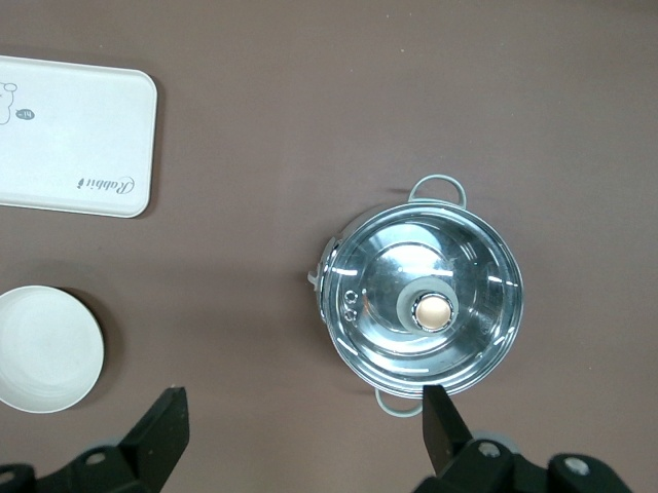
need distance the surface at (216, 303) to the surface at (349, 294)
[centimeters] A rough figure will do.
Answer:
About 25 cm.
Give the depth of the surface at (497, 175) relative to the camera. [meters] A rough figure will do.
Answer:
About 0.60 m.
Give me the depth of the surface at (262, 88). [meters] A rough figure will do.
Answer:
About 0.60 m.
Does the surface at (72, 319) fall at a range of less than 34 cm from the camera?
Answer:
Nope.
